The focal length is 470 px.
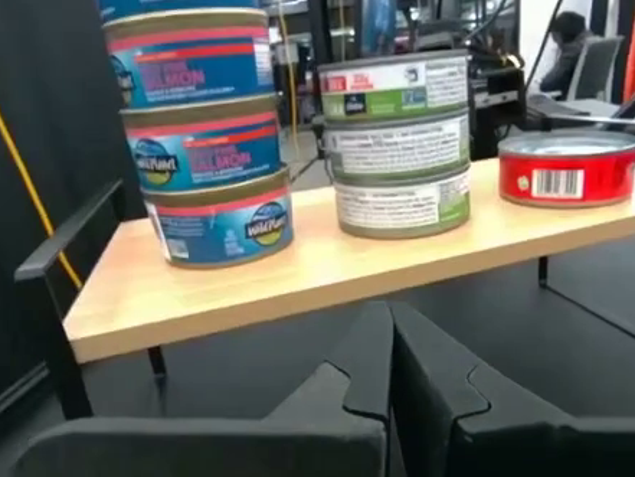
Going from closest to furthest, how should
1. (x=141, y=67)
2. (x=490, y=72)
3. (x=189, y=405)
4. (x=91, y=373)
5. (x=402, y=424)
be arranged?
1. (x=402, y=424)
2. (x=141, y=67)
3. (x=189, y=405)
4. (x=91, y=373)
5. (x=490, y=72)

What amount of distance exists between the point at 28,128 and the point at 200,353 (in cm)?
161.0

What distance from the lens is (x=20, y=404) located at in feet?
1.307

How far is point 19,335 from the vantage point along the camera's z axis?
5.814ft

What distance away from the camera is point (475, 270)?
24.2cm

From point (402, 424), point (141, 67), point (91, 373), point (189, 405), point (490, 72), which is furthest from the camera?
point (490, 72)

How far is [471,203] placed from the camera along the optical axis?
0.316 meters

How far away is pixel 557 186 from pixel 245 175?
0.189 metres

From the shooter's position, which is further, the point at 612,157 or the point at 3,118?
the point at 3,118

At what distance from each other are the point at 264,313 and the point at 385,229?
0.090 metres

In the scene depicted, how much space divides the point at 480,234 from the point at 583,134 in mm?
139

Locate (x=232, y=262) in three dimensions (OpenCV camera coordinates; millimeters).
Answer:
(-47, 14, 261)

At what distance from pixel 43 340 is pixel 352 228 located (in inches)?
6.61

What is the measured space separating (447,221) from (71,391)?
0.208 m

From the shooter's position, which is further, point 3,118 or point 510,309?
point 3,118

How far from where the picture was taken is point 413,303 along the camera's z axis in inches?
19.73

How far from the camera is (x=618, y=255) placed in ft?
1.780

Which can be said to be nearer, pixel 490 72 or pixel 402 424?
pixel 402 424

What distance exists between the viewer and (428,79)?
23.9 centimetres

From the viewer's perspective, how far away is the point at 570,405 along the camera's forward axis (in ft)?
1.068

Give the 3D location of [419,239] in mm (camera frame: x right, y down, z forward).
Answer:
(59, 1, 265)

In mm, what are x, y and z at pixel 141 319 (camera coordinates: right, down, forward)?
(-79, 37, 214)

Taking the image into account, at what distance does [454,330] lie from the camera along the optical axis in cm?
44.0
